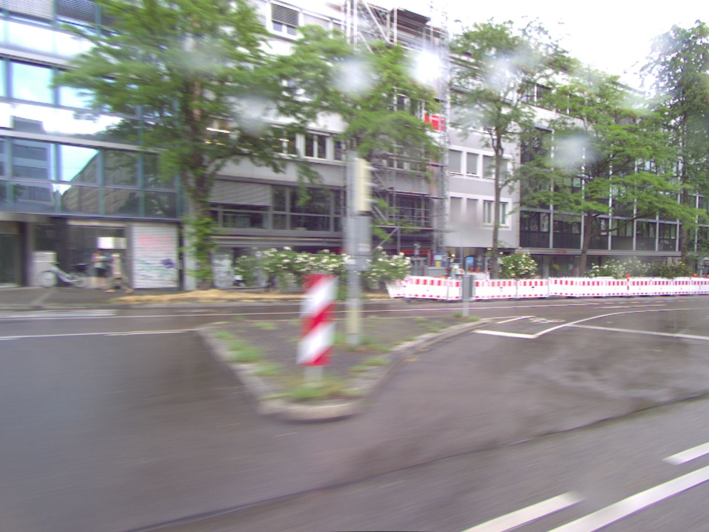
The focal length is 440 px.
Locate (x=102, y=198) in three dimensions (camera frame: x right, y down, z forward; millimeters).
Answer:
(-11112, -2855, 20200)

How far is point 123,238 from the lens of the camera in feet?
68.6

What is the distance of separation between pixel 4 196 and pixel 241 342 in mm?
17208

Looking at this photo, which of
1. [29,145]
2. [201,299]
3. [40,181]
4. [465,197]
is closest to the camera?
[201,299]

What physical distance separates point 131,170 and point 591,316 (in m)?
24.2

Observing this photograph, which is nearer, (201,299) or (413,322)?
(413,322)

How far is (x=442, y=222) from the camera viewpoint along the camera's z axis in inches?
1147

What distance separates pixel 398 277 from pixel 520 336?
1122cm

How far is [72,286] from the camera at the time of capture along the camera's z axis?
19.4m

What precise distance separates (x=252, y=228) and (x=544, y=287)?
16.2 metres

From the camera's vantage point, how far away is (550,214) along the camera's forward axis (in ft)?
113

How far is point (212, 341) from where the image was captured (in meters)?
7.81

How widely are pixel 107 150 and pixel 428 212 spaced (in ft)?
55.7

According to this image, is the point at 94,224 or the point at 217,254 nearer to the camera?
the point at 94,224

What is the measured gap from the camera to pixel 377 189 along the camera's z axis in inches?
1005

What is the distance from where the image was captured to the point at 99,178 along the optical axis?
65.7 ft

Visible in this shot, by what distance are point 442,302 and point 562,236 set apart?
65.9ft

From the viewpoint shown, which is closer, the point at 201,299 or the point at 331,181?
the point at 201,299

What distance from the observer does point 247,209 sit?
23.3 meters

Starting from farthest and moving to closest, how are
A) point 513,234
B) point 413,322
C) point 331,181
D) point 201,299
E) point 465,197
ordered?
point 513,234 > point 465,197 > point 331,181 > point 201,299 > point 413,322

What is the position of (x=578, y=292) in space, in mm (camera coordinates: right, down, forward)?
(13152, 1479, 24639)

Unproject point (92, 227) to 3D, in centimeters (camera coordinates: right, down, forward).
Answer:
(-1401, -198, 2449)

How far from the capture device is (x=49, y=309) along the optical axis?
46.1 ft
